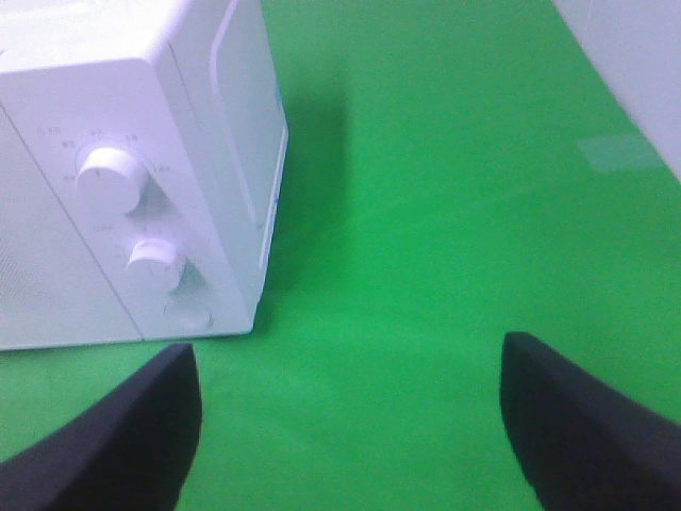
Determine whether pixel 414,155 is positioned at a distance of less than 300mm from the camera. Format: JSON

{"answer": false}

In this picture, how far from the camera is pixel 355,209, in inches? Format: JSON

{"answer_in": 21.9}

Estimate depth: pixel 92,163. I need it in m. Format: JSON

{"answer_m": 0.309}

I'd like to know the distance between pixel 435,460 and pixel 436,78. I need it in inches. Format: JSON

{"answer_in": 20.9}

